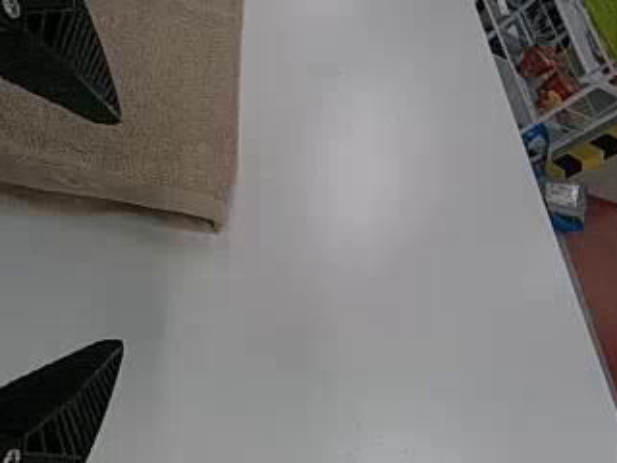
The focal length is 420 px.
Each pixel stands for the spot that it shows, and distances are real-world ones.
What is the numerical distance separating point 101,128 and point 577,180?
2.520 metres

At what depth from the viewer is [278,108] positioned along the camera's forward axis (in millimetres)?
361

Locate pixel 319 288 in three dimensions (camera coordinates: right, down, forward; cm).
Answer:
(0.7, 4.2, 31.1)

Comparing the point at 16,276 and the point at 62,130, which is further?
the point at 62,130

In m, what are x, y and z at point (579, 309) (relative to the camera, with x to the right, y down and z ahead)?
(0.295, 0.085, 0.467)

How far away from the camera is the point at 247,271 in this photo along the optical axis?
0.942 ft

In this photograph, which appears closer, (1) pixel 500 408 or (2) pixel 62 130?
(2) pixel 62 130

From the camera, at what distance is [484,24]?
8.106ft

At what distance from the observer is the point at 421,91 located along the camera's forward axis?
482 millimetres

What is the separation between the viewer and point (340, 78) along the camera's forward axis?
16.51 inches

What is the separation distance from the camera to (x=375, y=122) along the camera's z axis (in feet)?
1.374

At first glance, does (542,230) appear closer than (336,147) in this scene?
No

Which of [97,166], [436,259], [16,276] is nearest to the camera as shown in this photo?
[16,276]

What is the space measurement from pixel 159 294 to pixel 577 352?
1.375 ft

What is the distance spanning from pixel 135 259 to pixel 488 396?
11.79 inches

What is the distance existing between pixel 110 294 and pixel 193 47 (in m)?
0.206

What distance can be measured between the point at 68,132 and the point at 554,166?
2445 millimetres

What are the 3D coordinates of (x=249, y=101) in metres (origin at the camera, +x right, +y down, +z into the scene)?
(-0.050, -0.109, 0.348)

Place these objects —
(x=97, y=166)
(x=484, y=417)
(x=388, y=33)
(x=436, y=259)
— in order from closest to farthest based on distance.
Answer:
(x=97, y=166), (x=484, y=417), (x=436, y=259), (x=388, y=33)

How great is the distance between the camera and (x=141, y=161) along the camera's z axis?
266 millimetres

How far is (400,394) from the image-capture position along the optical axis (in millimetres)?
310

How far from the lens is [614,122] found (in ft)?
6.537

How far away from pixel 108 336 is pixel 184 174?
0.365ft
